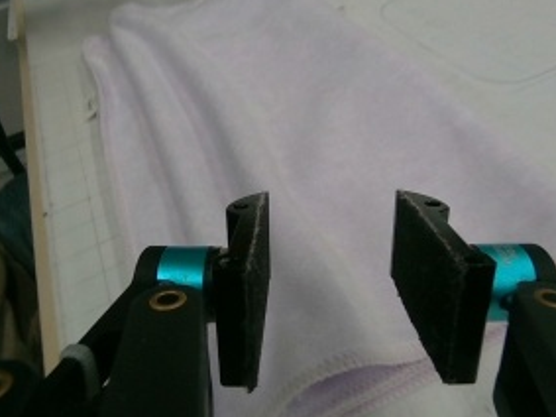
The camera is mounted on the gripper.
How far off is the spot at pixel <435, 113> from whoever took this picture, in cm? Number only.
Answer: 25.3
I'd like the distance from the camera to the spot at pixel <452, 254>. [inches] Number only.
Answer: 3.0
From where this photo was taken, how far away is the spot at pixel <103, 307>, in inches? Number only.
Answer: 8.0
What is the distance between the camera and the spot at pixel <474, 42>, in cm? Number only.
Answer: 28.9
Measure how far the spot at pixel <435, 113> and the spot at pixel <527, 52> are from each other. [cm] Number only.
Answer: 8.5
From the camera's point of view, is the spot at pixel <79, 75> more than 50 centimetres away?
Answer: no
